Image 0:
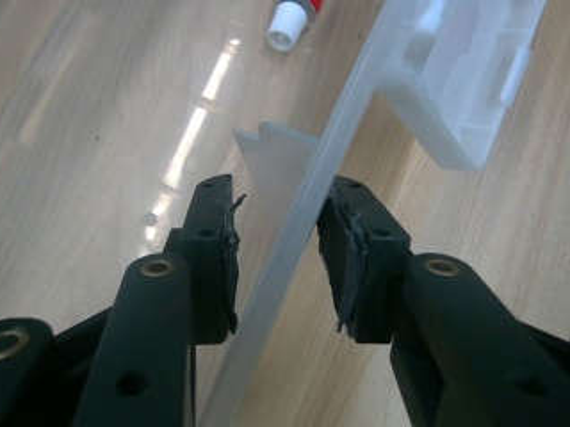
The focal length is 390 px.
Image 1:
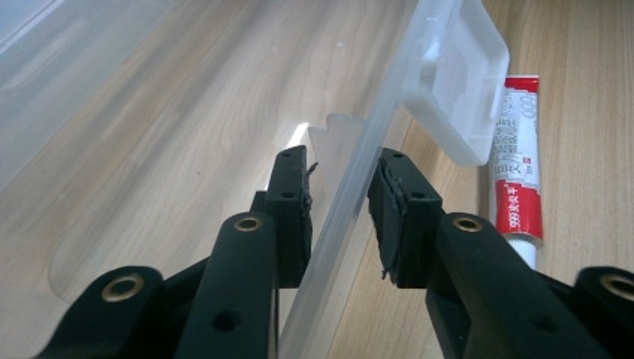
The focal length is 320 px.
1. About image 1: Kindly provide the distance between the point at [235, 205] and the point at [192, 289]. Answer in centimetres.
13.1 centimeters
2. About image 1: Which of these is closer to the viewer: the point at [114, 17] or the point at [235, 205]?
the point at [235, 205]
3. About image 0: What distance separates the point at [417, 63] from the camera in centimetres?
8.5 centimeters
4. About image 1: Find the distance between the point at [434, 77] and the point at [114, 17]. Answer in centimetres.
34.7 centimeters
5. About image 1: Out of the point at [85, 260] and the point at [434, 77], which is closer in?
the point at [434, 77]
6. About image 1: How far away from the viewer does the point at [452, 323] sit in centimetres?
6.9 centimeters
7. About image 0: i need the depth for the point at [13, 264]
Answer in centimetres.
17.0 centimeters
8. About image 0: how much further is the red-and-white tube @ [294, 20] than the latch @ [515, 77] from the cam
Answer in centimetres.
5.1 centimeters
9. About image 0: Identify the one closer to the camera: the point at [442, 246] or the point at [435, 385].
the point at [435, 385]
